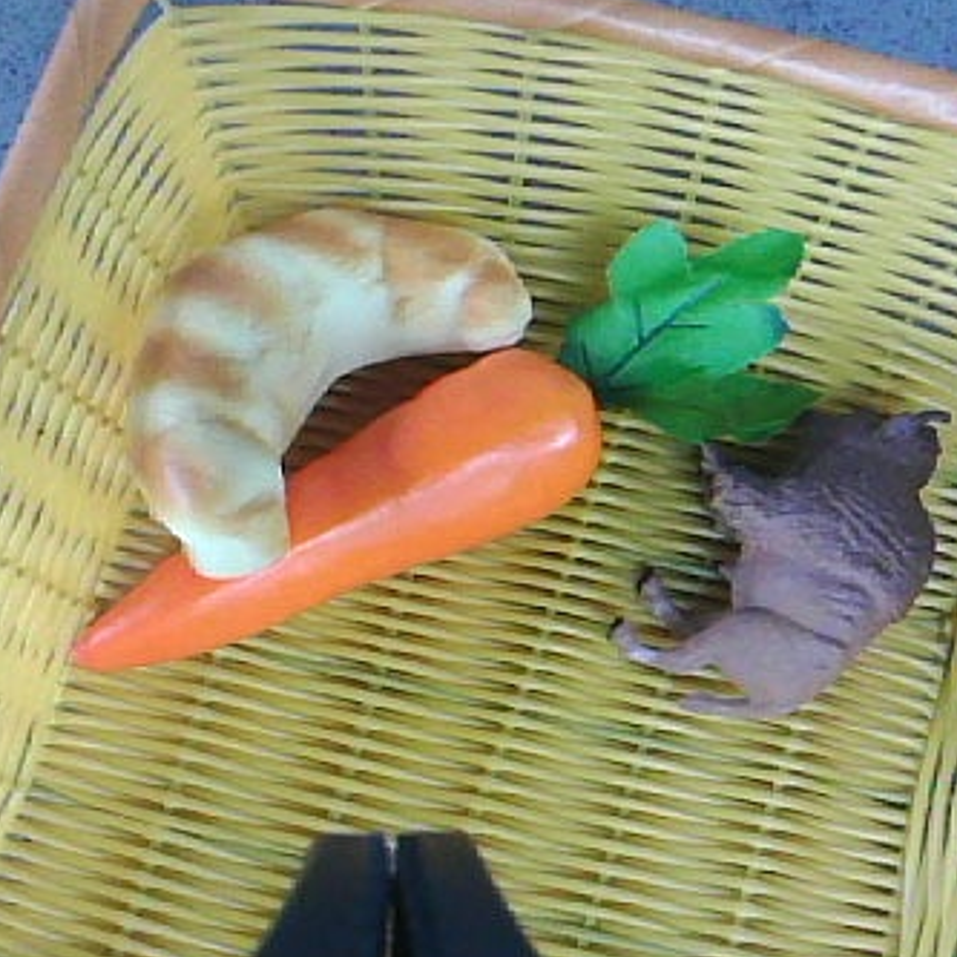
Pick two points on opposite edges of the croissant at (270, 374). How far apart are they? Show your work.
True size: about 10.0 cm
Opposite edges: (143, 491), (434, 225)
Size in pixels = sqrt((434 - 143)^2 + (491 - 225)^2) = 394 px
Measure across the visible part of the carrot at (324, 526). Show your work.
True size: about 14.0 cm
Opposite edges: (76, 644), (591, 400)
Size in pixels = sqrt((591 - 76)^2 + (644 - 400)^2) = 570 px
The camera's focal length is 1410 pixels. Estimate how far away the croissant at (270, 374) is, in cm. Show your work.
Distance = focal length * true size / size in pixels = 1410 * 10.0 / 394 = 35.8 cm
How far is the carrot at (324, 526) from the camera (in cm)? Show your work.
Distance = focal length * true size / size in pixels = 1410 * 14.0 / 570 = 34.6 cm
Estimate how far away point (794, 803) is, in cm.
35.1
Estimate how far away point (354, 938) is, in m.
0.094
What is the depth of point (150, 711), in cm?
35.8
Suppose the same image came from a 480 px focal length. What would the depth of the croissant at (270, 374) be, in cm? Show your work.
Distance = focal length * true size / size in pixels = 480 * 10.0 / 394 = 12.2 cm
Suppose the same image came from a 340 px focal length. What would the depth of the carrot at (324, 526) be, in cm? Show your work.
Distance = focal length * true size / size in pixels = 340 * 14.0 / 570 = 8.4 cm
